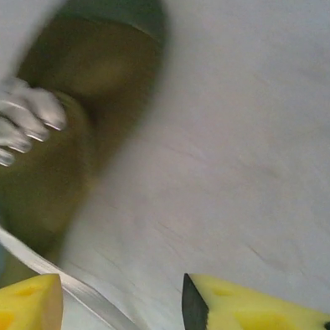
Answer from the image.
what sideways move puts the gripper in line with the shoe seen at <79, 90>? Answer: Left 2.4 centimeters
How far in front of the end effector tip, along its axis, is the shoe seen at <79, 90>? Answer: Approximately 12.2 centimeters
